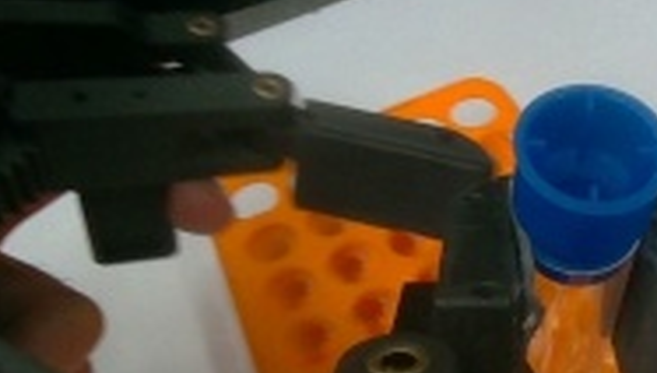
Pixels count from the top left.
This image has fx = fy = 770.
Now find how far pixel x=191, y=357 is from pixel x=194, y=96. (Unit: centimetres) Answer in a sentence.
A straight line from pixel x=194, y=96 to pixel x=191, y=357 would be 18.1 centimetres long.

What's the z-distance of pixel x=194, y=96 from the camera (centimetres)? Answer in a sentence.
Pixel x=194, y=96 lies at roughly 15.2 centimetres from the camera.

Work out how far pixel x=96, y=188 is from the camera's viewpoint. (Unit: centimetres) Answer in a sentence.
Along the camera's viewing axis, pixel x=96, y=188 is 16.1 centimetres out.

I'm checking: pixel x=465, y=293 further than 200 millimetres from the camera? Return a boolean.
false

